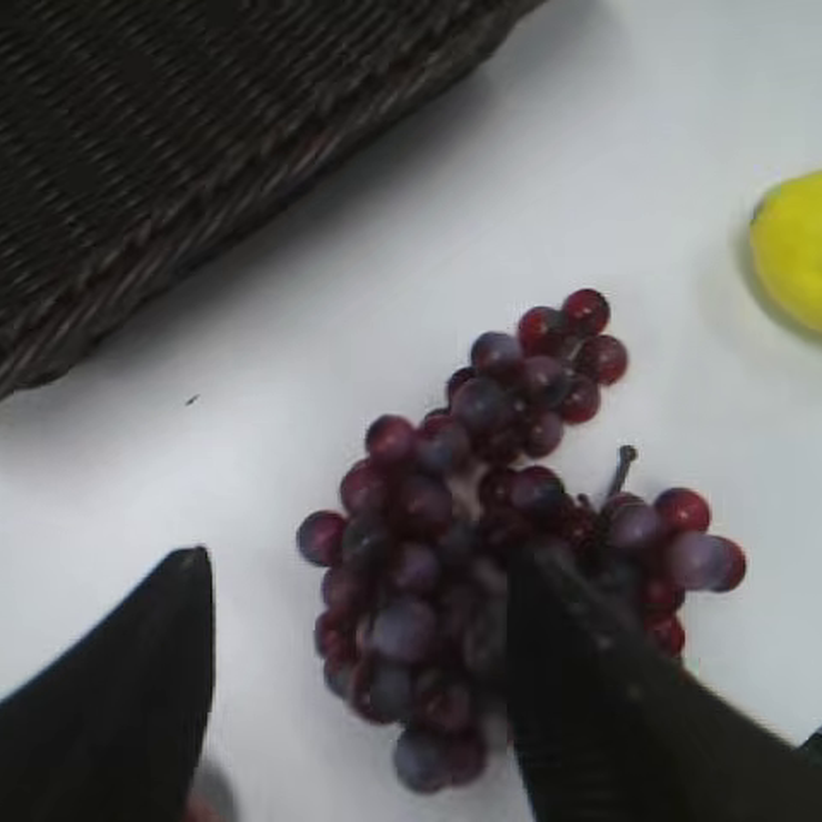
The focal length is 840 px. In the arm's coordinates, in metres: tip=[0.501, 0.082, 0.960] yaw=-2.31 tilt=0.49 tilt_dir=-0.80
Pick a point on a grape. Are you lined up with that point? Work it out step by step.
Grape: at (514, 497)
Going straight down, the gripper lands at: (337, 548)
Gap right in the picture ≈ 0.060 m
Gap up in the picture ≈ 0.018 m
Picture right, in the arm's axes = (cos(yaw), sin(yaw)) = (cos(-2.31), sin(-2.31)) = (-0.674, -0.739)
Picture up, in the arm's axes = (-sin(yaw), cos(yaw)) = (0.739, -0.674)
Move = gap right × picture right + gap up × picture up = 0.060 × (-0.674, -0.739) + 0.018 × (0.739, -0.674) = (-0.027, -0.056) m
Target = tip + move = (0.501, 0.082) + (-0.027, -0.056) = (0.474, 0.026) m
Distance to move = √((-0.027)² + (-0.056)²) = 0.062 m
Lined up (within 0.02 m)? 0.062 ≥ 0.02, so no
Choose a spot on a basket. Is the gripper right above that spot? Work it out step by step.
Basket: at (53, 172)
Going straight down, the gripper lands at: (337, 548)
Gap right in the picture ≈ -0.112 m
Gap up in the picture ≈ 0.143 m
Picture right, in the arm's axes = (cos(yaw), sin(yaw)) = (cos(-2.31), sin(-2.31)) = (-0.674, -0.739)
Picture up, in the arm's axes = (-sin(yaw), cos(yaw)) = (0.739, -0.674)
Move = gap right × picture right + gap up × picture up = -0.112 × (-0.674, -0.739) + 0.143 × (0.739, -0.674) = (0.181, -0.014) m
Target = tip + move = (0.501, 0.082) + (0.181, -0.014) = (0.682, 0.068) m
Distance to move = √(0.181² + (-0.014)²) = 0.182 m
Lined up (within 0.02 m)? 0.182 ≥ 0.02, so no
